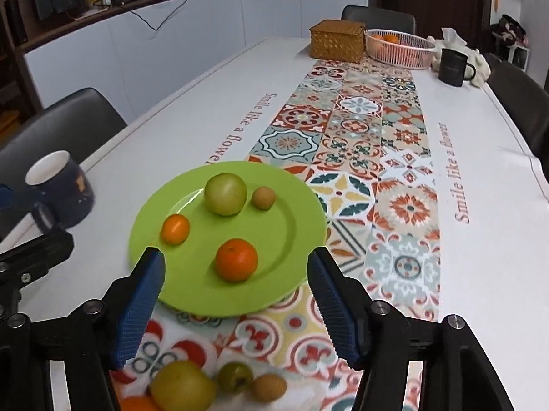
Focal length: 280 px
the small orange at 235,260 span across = 0.041 meters
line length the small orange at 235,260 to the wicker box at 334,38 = 0.741 meters
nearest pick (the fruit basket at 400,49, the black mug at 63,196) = the black mug
